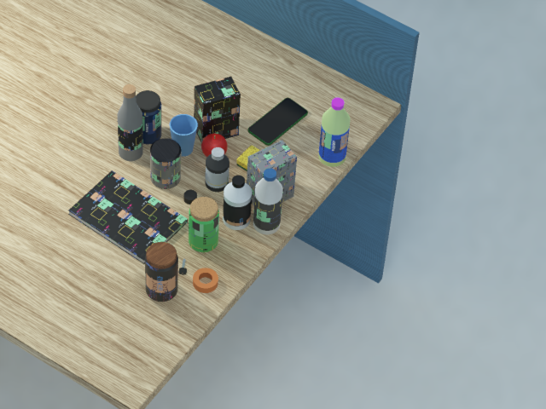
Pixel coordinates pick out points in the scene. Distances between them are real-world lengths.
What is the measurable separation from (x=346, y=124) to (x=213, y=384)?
0.964 m

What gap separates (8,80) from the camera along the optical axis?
15.565 feet

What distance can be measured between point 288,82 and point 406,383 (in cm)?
93.2

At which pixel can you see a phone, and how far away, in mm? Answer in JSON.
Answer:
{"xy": [277, 121], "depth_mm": 4688}

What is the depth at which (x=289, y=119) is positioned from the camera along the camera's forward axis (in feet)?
15.397

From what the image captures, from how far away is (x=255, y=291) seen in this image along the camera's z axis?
17.409ft

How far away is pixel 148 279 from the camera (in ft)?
14.072

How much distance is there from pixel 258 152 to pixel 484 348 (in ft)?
3.698

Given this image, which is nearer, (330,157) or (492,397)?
(330,157)

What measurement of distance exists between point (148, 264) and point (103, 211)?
28.5cm

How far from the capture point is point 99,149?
4.617 metres

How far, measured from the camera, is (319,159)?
4.627 meters

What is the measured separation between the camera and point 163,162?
4.465 m

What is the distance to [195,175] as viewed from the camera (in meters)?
4.580

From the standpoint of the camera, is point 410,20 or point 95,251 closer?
point 95,251

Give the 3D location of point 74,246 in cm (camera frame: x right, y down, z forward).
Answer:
(-46.6, 9.9, 443.0)

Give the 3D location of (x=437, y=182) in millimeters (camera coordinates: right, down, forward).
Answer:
(486, -64, 5582)

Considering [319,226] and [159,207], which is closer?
[159,207]
